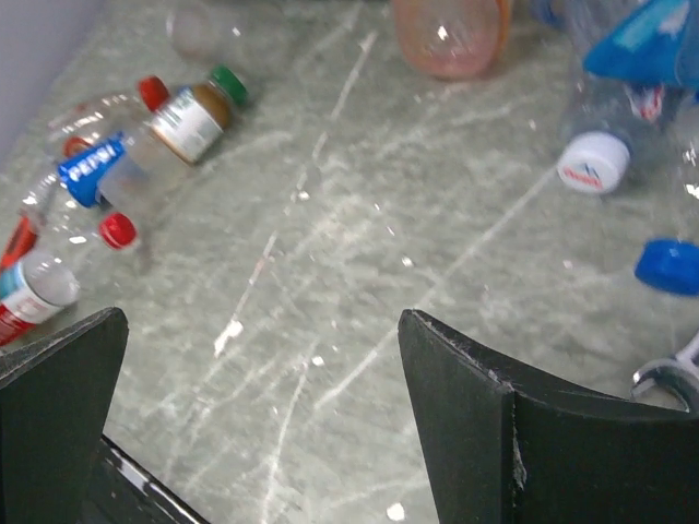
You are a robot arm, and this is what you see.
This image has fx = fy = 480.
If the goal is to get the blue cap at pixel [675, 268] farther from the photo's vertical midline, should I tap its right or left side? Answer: Left.
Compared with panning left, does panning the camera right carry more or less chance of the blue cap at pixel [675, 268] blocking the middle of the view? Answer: More.
